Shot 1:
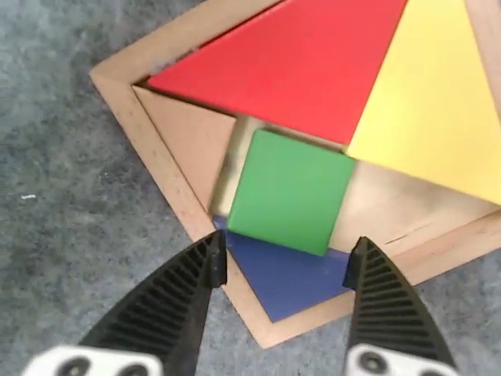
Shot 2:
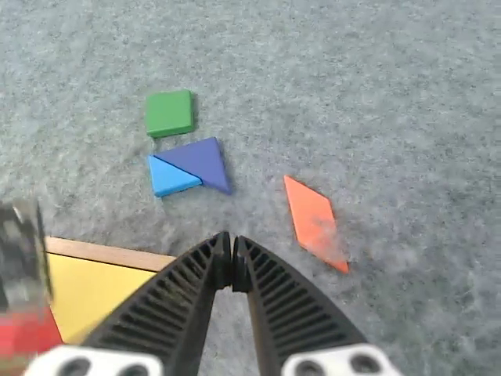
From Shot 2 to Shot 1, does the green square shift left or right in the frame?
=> Right
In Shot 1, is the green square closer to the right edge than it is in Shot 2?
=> Yes
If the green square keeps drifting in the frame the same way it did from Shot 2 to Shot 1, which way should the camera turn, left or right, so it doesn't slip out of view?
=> Right
